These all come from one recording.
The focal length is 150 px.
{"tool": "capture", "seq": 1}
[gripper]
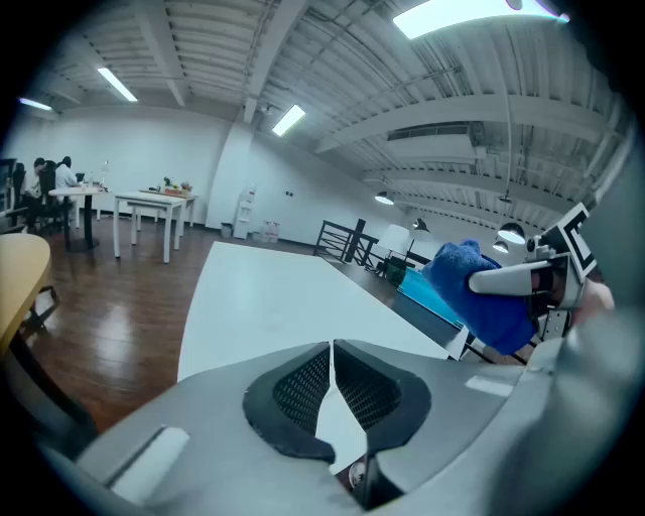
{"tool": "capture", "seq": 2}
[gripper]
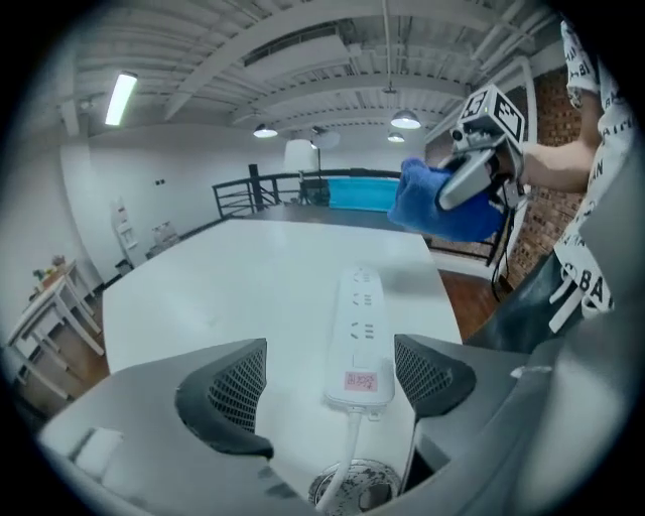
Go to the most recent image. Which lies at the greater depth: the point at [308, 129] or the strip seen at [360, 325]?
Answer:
I think the point at [308, 129].
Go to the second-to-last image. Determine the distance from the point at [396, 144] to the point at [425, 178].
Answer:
131 cm or so.
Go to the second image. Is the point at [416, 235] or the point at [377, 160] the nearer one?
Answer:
The point at [416, 235] is the nearer one.
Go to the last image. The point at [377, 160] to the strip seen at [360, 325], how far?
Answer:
Just about 559 cm.
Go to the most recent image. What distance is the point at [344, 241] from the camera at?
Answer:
I'd say 38 cm.
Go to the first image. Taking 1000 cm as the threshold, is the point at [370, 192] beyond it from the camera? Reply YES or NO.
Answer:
NO
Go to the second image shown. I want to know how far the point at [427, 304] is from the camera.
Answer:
It's 19 cm away.
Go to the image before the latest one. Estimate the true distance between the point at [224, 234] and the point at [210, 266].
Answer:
Close to 315 cm.
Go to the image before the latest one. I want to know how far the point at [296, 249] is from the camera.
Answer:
The depth is 384 cm.
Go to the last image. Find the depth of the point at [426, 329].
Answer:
I'd say 15 cm.
